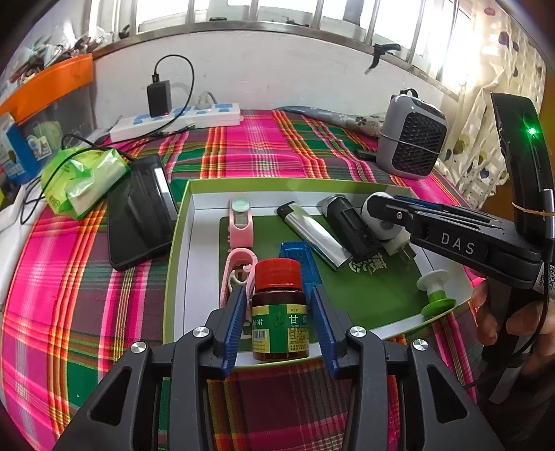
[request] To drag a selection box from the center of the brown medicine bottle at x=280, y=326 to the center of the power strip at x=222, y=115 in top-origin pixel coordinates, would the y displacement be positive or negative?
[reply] negative
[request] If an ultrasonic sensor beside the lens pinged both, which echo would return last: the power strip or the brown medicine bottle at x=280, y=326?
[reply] the power strip
